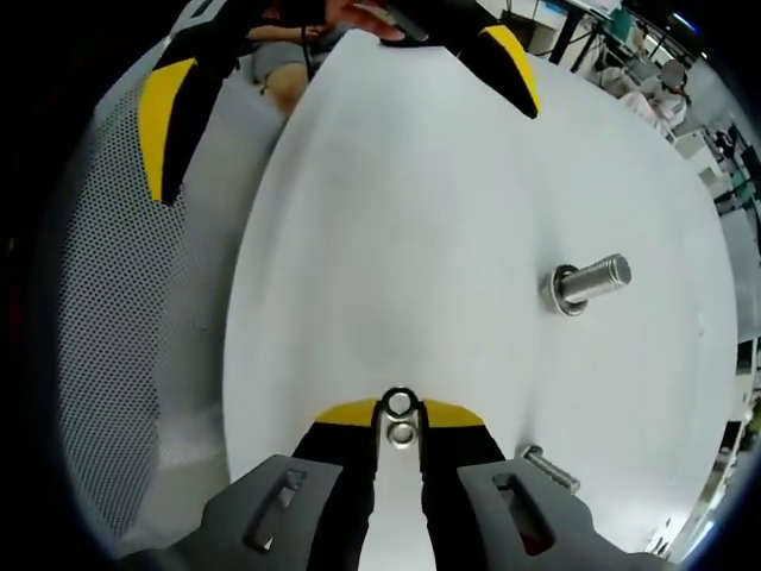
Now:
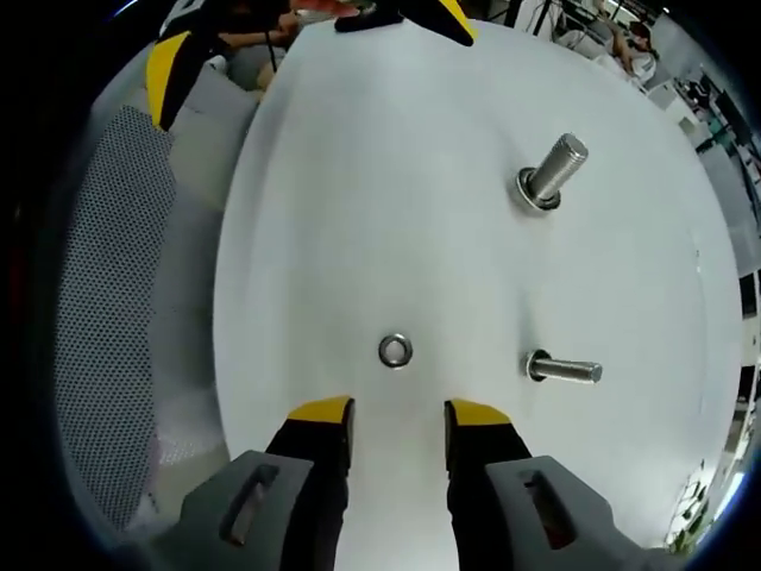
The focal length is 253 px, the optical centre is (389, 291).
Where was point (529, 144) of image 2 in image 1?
[567, 225]
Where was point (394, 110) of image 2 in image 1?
[433, 164]
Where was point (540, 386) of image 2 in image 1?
hidden
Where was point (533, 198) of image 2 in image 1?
[560, 298]
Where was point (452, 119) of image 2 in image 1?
[494, 186]
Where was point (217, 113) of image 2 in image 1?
[237, 131]
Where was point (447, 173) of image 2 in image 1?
[480, 257]
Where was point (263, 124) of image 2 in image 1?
[287, 152]
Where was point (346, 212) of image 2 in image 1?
[369, 290]
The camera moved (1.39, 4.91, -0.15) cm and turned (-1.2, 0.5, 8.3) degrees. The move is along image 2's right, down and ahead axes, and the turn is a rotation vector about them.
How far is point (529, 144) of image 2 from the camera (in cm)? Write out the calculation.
Match in image 1: (567, 225)
Lens distortion: too large to triangulate
Depth by eye: about 16.7 cm
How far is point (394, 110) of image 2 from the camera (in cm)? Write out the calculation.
Match in image 1: (433, 164)
Lens distortion: too large to triangulate
Depth by eye: about 17.4 cm
